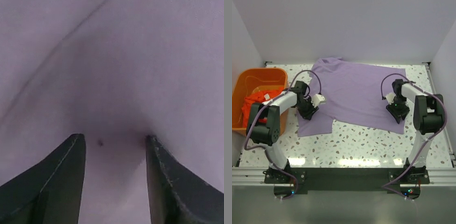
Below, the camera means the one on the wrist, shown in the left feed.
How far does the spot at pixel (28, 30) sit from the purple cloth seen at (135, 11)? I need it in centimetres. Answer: 4.5 centimetres.
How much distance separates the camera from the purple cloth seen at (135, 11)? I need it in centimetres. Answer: 12.7 centimetres.
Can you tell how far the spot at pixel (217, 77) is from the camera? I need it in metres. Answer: 0.141 metres.
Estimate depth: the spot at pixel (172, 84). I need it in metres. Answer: 0.143 metres.
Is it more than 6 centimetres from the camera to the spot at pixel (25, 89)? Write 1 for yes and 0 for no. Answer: 1
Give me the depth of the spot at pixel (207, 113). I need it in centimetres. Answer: 15.1 centimetres.
